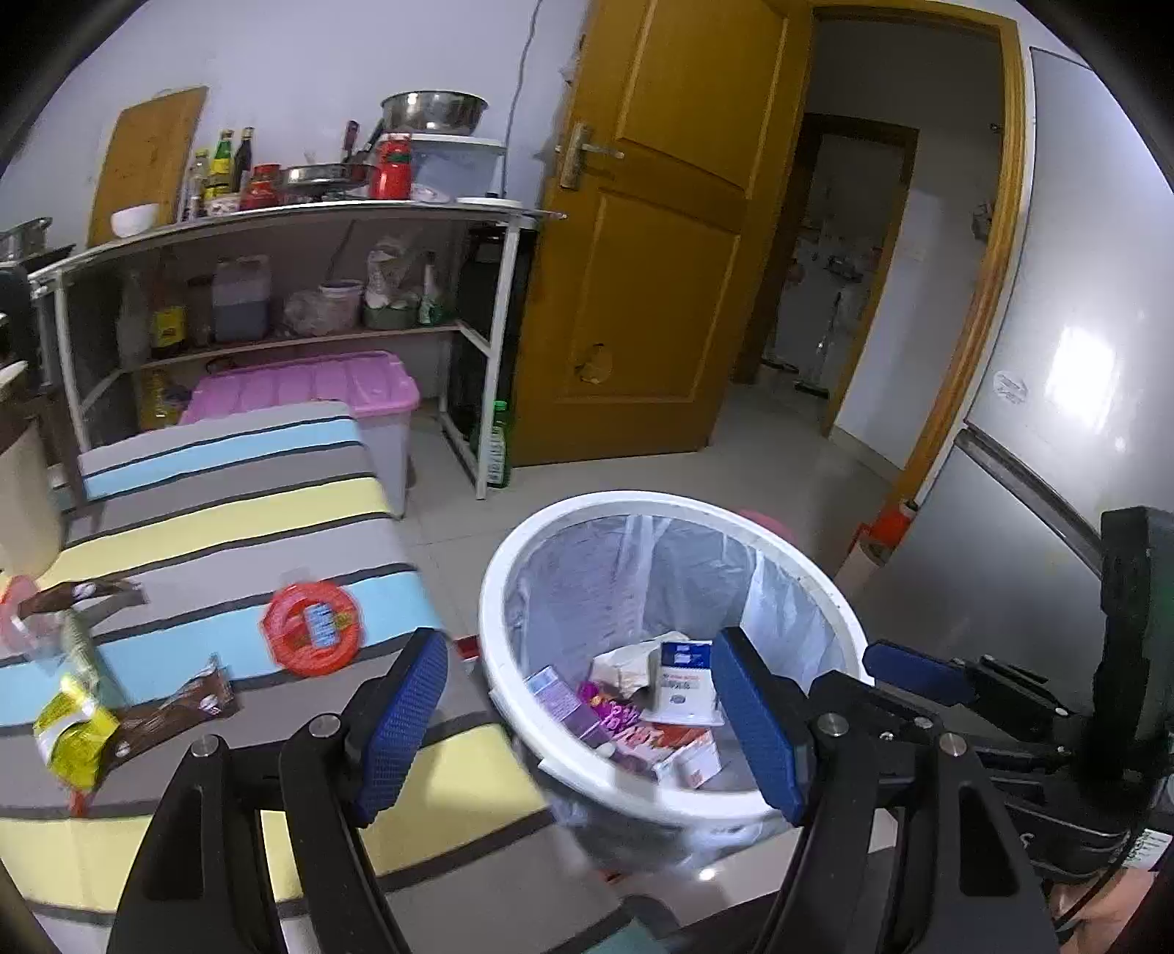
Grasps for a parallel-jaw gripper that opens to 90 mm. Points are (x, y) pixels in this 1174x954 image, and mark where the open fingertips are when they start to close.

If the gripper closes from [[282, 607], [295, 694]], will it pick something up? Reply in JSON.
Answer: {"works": true}

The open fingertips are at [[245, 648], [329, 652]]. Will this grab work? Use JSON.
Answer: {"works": false, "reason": "slips"}

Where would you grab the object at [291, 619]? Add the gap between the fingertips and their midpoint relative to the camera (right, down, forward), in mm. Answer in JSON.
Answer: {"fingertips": [[242, 661], [392, 613]], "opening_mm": 78, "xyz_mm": [-118, 56, 171]}

